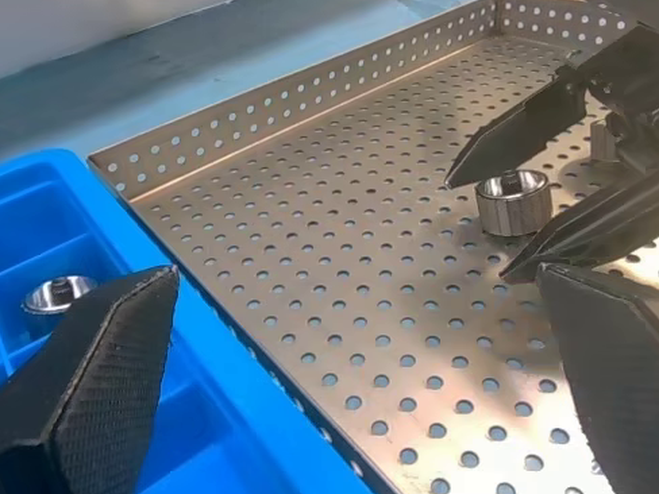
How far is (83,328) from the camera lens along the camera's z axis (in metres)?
0.071

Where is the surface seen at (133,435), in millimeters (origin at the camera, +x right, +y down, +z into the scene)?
(-29, 28, 77)

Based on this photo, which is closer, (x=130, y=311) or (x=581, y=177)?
(x=130, y=311)

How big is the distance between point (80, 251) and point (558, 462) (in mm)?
212

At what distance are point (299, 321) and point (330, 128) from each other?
0.186 meters

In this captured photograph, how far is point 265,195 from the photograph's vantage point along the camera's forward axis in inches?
13.32

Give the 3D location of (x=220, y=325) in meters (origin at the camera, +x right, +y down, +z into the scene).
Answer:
(-0.035, 0.025, 0.168)

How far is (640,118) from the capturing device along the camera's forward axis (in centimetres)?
21.3

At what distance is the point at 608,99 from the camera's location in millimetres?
232

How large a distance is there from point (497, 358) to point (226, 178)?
0.217m

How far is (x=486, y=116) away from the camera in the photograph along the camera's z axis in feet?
1.243

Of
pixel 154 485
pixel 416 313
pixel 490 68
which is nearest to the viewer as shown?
pixel 154 485

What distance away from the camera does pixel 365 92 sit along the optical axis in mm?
429

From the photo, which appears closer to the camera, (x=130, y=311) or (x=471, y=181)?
(x=130, y=311)

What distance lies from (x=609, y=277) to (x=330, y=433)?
0.434 ft

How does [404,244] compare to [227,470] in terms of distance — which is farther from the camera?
[404,244]

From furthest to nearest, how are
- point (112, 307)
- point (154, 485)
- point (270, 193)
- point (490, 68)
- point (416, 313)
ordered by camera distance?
1. point (490, 68)
2. point (270, 193)
3. point (416, 313)
4. point (154, 485)
5. point (112, 307)

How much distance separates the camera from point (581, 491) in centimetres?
18.1

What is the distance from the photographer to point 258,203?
332 millimetres

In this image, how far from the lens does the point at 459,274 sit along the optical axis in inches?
10.24

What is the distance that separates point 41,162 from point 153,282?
21.3 cm

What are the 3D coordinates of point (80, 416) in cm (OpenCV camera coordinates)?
(-3.0, 2.1, 6.2)

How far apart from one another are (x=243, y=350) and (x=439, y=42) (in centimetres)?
38.7
